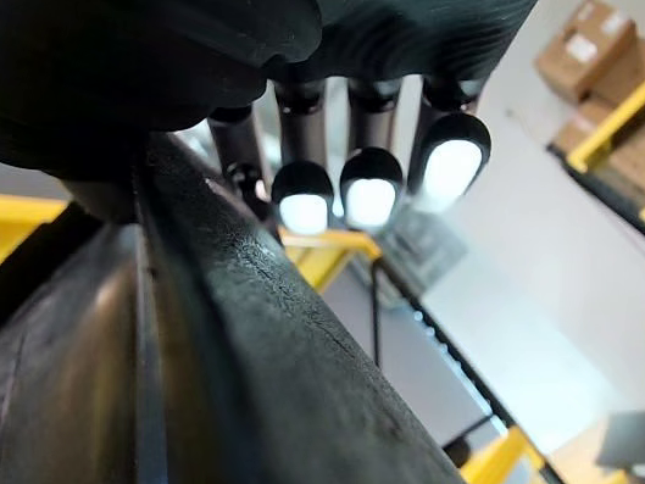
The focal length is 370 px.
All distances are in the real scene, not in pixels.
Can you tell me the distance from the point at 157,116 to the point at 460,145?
0.080 meters

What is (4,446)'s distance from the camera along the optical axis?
98 millimetres

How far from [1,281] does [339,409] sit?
130mm

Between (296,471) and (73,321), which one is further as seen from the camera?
(73,321)

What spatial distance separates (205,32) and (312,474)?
0.254 feet

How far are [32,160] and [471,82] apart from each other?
10.1 cm

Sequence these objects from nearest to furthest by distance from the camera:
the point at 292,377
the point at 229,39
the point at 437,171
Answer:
the point at 229,39 < the point at 292,377 < the point at 437,171

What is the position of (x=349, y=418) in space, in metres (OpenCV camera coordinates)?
(0.006, 0.039, 0.081)

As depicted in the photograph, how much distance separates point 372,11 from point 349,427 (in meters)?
0.084

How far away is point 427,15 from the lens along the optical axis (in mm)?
68

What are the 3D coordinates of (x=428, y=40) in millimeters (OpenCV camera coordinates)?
(22, -41, 76)

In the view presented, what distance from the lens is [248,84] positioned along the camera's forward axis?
68 mm

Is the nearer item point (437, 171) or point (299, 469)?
point (299, 469)

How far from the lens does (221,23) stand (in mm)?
53

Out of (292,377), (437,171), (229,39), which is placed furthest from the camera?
(437,171)

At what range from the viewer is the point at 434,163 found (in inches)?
4.46

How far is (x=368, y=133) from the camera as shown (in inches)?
4.90

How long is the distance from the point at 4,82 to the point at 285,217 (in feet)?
0.280

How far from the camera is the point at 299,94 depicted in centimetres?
10.8

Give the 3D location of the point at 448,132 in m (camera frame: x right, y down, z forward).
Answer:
(0.036, -0.031, 0.105)

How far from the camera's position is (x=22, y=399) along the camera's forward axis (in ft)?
0.339

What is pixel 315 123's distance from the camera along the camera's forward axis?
0.119 m
